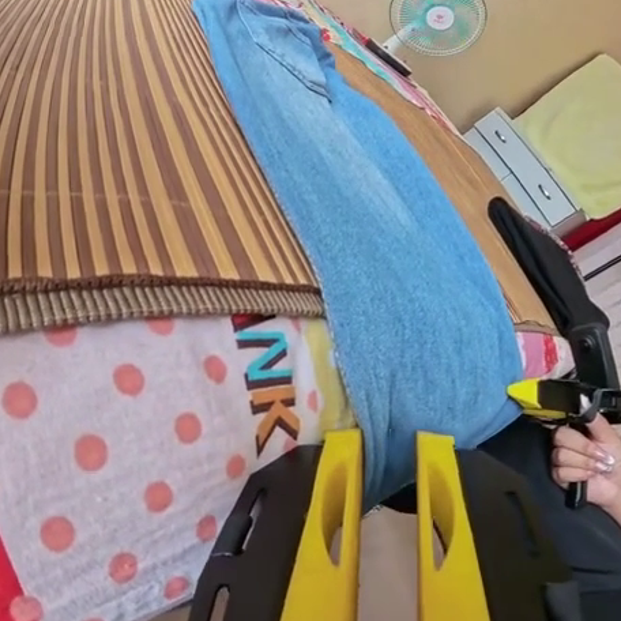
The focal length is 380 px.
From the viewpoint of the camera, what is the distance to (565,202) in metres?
1.964

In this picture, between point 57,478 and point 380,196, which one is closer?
point 57,478

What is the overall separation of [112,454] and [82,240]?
0.077 m

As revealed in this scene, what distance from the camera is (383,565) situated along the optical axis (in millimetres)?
883

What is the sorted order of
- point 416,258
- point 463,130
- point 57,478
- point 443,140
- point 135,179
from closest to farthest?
point 57,478 < point 135,179 < point 416,258 < point 443,140 < point 463,130

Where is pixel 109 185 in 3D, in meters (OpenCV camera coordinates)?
(-0.087, -0.058, 0.161)

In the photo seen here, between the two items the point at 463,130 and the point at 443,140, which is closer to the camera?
the point at 443,140

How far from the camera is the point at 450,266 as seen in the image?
37.2 centimetres

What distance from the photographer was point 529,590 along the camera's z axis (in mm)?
53

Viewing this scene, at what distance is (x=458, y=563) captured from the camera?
0.063m

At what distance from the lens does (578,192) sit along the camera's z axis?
1.982m

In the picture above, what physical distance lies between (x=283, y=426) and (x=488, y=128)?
2.670 metres

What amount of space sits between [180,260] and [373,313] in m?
0.109

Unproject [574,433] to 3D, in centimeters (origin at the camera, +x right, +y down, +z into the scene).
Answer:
(26.9, 11.1, 31.9)

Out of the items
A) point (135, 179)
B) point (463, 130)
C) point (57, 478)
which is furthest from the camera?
point (463, 130)

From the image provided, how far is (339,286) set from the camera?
0.210 metres

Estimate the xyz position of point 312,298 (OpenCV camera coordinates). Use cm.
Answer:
(0.1, -0.6, 19.7)

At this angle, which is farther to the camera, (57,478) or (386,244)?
(386,244)

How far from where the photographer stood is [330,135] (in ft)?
1.264

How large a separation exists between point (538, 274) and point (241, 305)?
31.75 inches

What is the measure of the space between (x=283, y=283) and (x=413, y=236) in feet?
0.646

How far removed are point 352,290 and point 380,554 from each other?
973mm

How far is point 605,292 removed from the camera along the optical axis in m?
2.134
